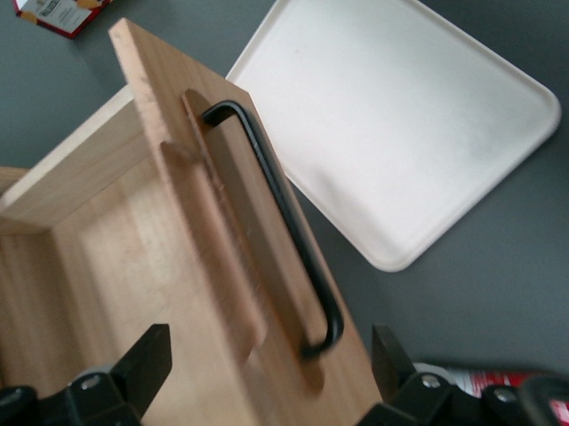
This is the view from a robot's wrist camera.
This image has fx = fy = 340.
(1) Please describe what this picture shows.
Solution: The picture shows a close view from above of an open wooden drawer beside a rounded rectangular tray, with gripper fingers visible along the lower edge.
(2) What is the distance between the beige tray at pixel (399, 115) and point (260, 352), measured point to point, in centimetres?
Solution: 35.6
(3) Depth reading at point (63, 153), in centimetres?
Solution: 27.0
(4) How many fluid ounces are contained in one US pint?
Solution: 16 US fluid ounces
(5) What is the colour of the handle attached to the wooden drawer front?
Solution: Black
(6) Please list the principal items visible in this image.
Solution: The image shows a wooden drawer with a handle, a shallow tray, parts of a gripper, and partially visible packaged items on a flat surface.
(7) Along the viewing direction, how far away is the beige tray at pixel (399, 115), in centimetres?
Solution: 42.2
